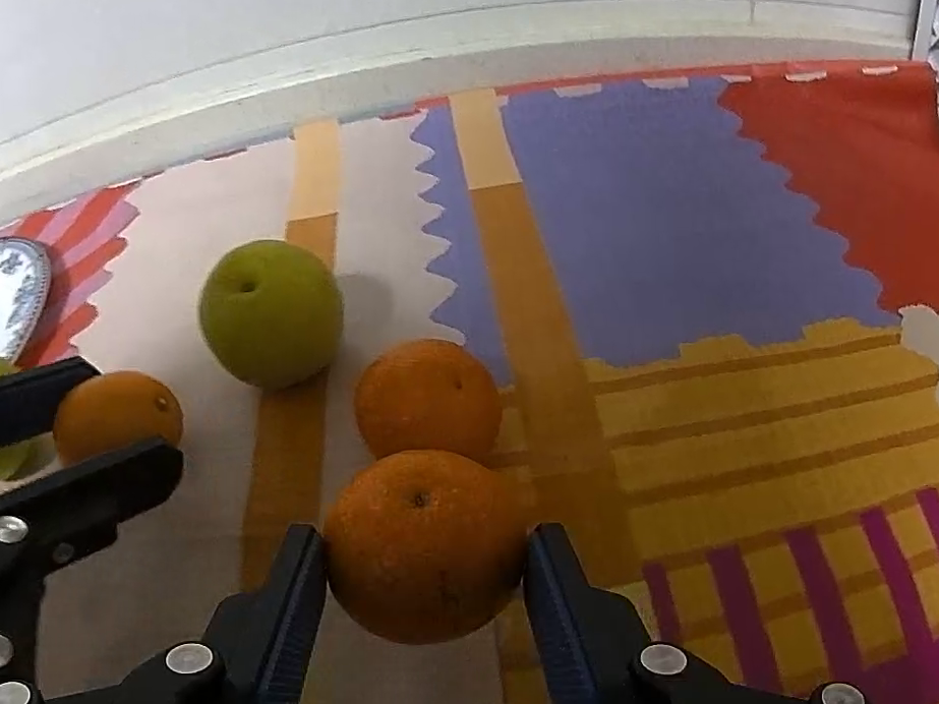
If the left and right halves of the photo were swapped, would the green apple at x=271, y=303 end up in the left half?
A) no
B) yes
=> A
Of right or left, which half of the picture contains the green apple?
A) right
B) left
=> B
